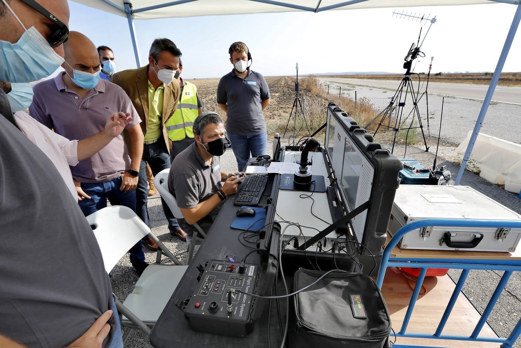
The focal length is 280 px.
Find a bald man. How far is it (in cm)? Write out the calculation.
Pixel: (87, 119)
Edge pixels: (65, 44), (139, 273)
Size in the image = sqrt((139 - 65)^2 + (273 - 44)^2) = 241 px
Real size ≈ 138.5 cm
Depth = focal length * real size / size in the image = 280 * 138.5 / 241 = 160.9 cm
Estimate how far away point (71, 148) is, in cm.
130.2
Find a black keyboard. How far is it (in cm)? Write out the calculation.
Pixel: (251, 190)
Edge pixels: (239, 205), (263, 175)
Size in the image = sqrt((263 - 239)^2 + (205 - 175)^2) = 38 px
Real size ≈ 22.7 cm
Depth = focal length * real size / size in the image = 280 * 22.7 / 38 = 167.3 cm
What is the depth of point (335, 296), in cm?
100.3
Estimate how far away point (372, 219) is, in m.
1.044
